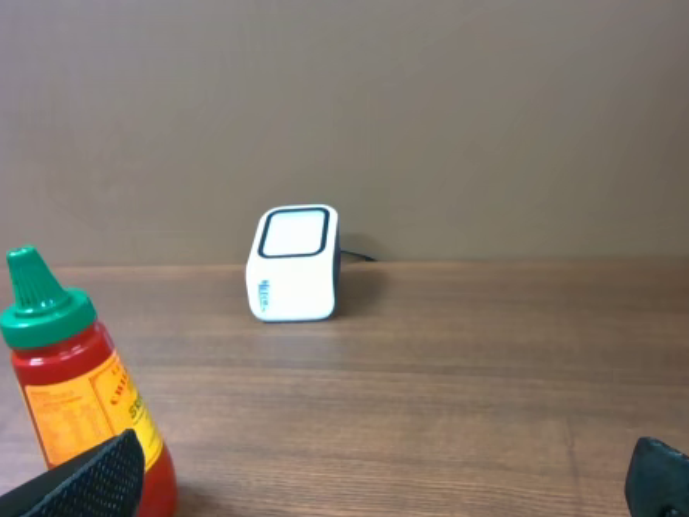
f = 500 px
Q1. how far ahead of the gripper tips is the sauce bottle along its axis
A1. About 0.138 m.

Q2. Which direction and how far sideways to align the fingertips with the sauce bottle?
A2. Best guess: 0.159 m to the left.

